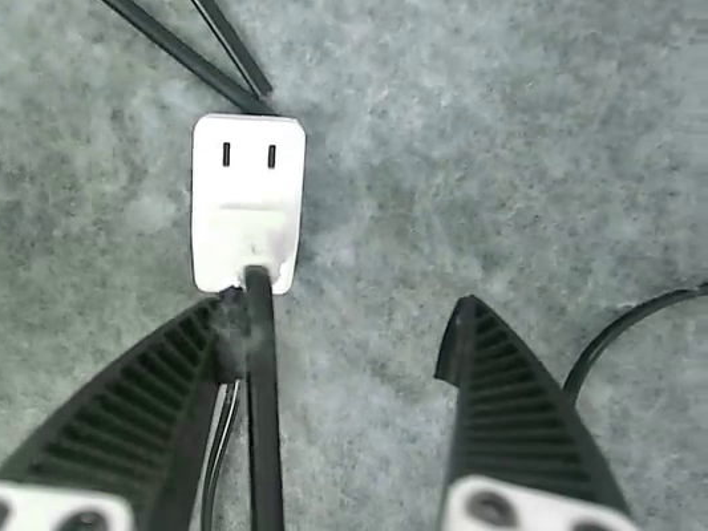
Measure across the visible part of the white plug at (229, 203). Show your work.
Physical size ≈ 3.0 cm
Edges: (191, 203), (300, 205)
Apparent size = √((300 - 191)² + (205 - 203)²) = 109 px
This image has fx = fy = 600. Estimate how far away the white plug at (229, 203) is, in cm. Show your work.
Depth = focal length × physical size / apparent size = 600 × 3.0 / 109 = 16.5 cm
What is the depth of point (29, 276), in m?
0.181
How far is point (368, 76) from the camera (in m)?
0.179
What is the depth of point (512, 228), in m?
0.188
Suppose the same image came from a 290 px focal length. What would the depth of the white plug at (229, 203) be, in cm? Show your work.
Depth = focal length × physical size / apparent size = 290 × 3.0 / 109 = 8.0 cm
